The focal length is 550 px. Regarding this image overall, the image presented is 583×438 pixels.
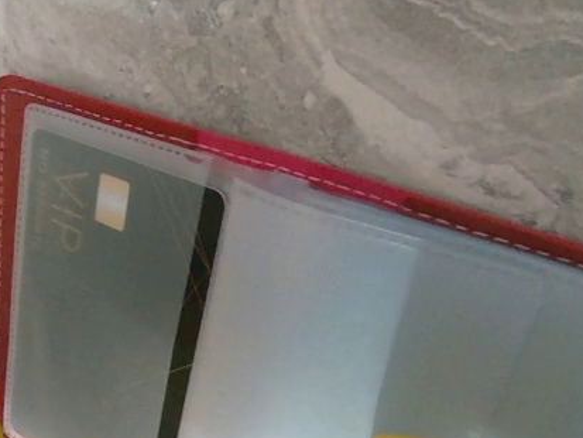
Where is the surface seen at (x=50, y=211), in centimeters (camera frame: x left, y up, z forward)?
(5.8, 0.2, 12.7)

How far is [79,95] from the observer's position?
0.124 meters

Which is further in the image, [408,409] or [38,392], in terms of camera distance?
[38,392]

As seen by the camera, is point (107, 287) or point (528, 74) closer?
point (528, 74)

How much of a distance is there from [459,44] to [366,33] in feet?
0.050

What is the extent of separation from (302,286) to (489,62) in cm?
4.6

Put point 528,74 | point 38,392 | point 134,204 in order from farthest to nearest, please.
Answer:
point 38,392 → point 134,204 → point 528,74

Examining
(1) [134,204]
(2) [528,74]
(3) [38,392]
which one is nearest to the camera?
(2) [528,74]

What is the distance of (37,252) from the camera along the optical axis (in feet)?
0.438

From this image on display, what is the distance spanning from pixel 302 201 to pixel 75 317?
0.070m

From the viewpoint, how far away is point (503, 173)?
0.091 meters

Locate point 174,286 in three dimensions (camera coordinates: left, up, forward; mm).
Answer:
(24, -14, 112)

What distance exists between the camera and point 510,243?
9.0 cm

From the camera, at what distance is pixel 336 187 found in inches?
3.98

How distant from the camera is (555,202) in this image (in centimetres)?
8.9

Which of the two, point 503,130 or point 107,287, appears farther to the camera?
point 107,287

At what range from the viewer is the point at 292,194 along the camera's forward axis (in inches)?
3.85

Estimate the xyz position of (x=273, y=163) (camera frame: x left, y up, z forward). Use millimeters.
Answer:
(4, 10, 105)

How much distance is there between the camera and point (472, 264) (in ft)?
0.292

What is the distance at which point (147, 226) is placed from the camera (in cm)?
11.3

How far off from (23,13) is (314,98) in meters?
0.079

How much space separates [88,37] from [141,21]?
0.052 feet
